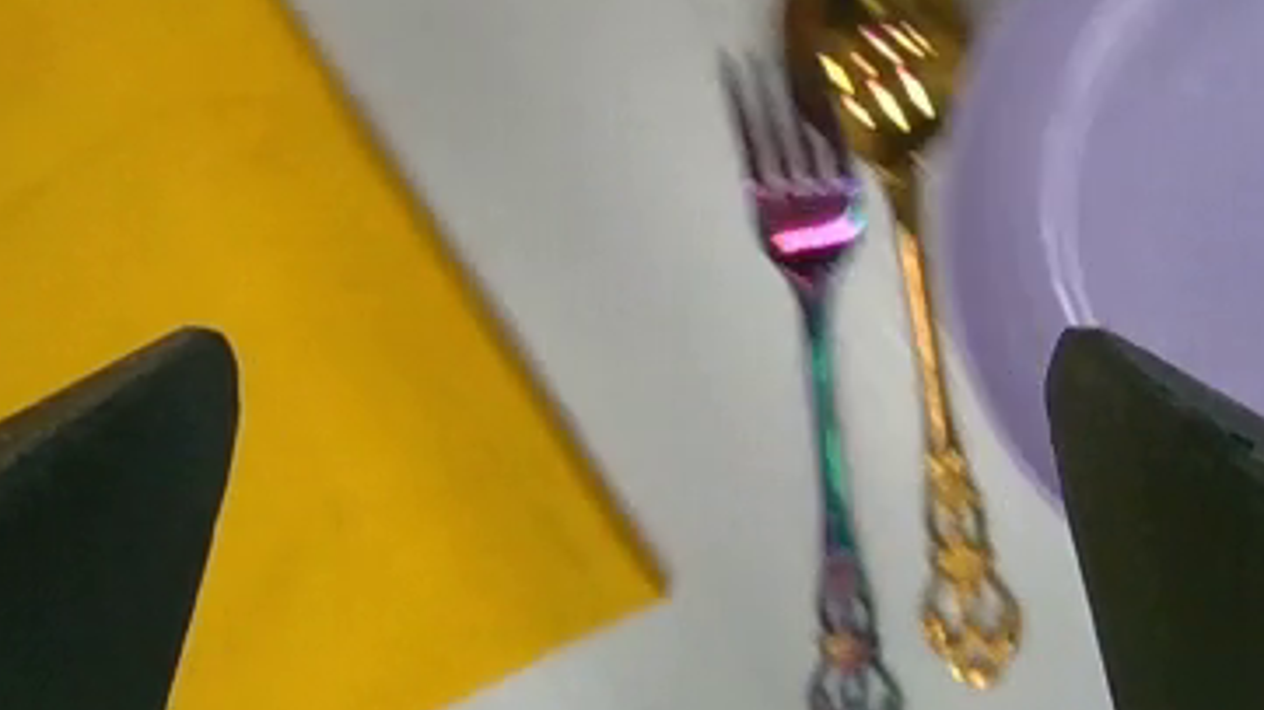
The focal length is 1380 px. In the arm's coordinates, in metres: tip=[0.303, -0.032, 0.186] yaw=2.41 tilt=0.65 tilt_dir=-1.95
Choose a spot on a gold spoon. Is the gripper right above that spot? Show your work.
Gold spoon: at (870, 12)
Going straight down, the gripper lands at: (837, 66)
Offset right in the picture ≈ 0.006 m
Offset up in the picture ≈ 0.012 m
Picture right, in the arm's axes = (cos(yaw), sin(yaw)) = (cos(2.41), sin(2.41)) = (-0.744, 0.668)
Picture up, in the arm's axes = (-sin(yaw), cos(yaw)) = (-0.668, -0.744)
Move = offset right × picture right + offset up × picture up = 0.006 × (-0.744, 0.668) + 0.012 × (-0.668, -0.744) = (-0.012, -0.005) m
Target = tip + move = (0.303, -0.032) + (-0.012, -0.005) = (0.291, -0.037) m
Length of the move = √((-0.012)² + (-0.005)²) = 0.013 m
Lined up (within 0.02 m)? 0.013 < 0.02, so yes
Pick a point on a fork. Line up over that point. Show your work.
Fork: at (800, 176)
Going straight down, the gripper lands at: (837, 66)
Offset right in the picture ≈ -0.011 m
Offset up in the picture ≈ -0.031 m
Picture right, in the arm's axes = (cos(yaw), sin(yaw)) = (cos(2.41), sin(2.41)) = (-0.744, 0.668)
Picture up, in the arm's axes = (-sin(yaw), cos(yaw)) = (-0.668, -0.744)
Move = offset right × picture right + offset up × picture up = -0.011 × (-0.744, 0.668) + (-0.031) × (-0.668, -0.744) = (0.029, 0.016) m
Target = tip + move = (0.303, -0.032) + (0.029, 0.016) = (0.332, -0.016) m
Length of the move = √(0.029² + 0.016²) = 0.033 m
Lined up before moving (within 0.02 m)? 0.033 ≥ 0.02, so no
